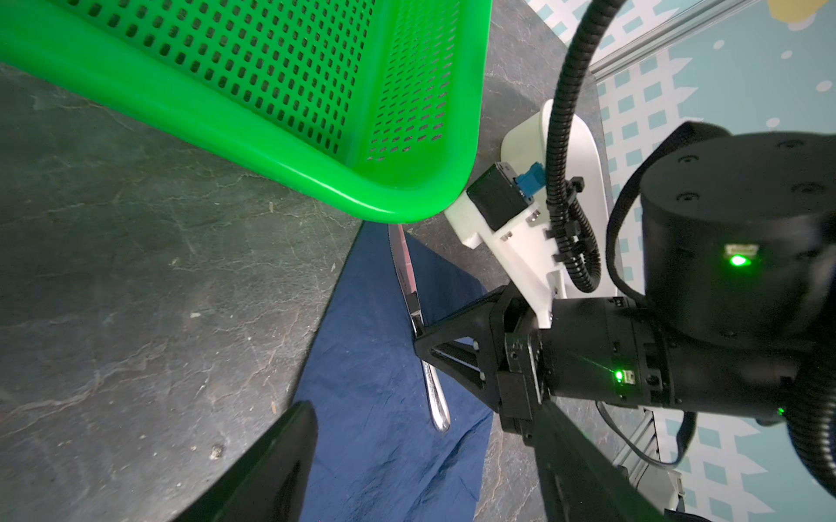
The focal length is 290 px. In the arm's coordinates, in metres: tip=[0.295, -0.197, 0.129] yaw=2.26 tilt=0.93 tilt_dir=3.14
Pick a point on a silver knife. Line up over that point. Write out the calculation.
Silver knife: pixel (439, 414)
Going straight down, the gripper lands at: (295, 371)
Error right in the picture ~ 0.120 m
Error up in the picture ~ -0.046 m
Picture right, in the arm's axes = (cos(yaw), sin(yaw)) = (cos(2.26), sin(2.26)) = (-0.636, 0.772)
Picture up, in the arm's axes = (-sin(yaw), cos(yaw)) = (-0.772, -0.636)
Move = error right * picture right + error up * picture up = 0.120 * (-0.636, 0.772) + (-0.046) * (-0.772, -0.636) = (-0.041, 0.122) m
New position = tip + move = (0.295, -0.197) + (-0.041, 0.122) = (0.254, -0.075) m
Distance to move = sqrt((-0.041)**2 + 0.122**2) = 0.129 m
Lined up before the move (within 0.02 m)? 0.129 >= 0.02, so no
